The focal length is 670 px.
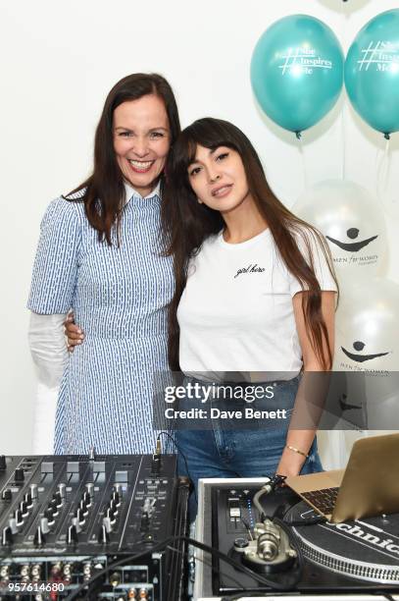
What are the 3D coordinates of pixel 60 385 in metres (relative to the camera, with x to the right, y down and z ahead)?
(-0.37, 0.23, 1.81)

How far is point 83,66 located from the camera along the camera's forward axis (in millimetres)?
2725

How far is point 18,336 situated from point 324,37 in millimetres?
1676

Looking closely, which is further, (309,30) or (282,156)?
(282,156)

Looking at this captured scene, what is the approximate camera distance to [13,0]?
269cm

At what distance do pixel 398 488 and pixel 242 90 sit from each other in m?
2.09

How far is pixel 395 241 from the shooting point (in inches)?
110

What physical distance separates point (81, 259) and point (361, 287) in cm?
93

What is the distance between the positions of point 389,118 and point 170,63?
1.01 meters

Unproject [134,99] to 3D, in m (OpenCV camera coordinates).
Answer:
(-0.17, -0.52, 1.75)

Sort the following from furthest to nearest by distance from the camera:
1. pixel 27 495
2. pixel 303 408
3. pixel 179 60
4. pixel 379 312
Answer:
pixel 179 60, pixel 379 312, pixel 303 408, pixel 27 495

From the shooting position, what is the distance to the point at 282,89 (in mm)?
2162

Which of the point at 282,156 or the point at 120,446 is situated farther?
the point at 282,156

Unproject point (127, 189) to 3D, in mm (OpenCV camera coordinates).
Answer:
(-191, -297, 1795)

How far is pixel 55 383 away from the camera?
1.82m

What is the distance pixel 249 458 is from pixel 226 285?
42 cm

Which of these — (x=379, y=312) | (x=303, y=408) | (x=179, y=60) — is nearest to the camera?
(x=303, y=408)

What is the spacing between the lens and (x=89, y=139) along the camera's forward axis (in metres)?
2.76

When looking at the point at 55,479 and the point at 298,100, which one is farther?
the point at 298,100

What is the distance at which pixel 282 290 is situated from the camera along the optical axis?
162 centimetres

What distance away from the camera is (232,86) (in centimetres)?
274

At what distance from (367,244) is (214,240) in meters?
0.60

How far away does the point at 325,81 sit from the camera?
2172 millimetres
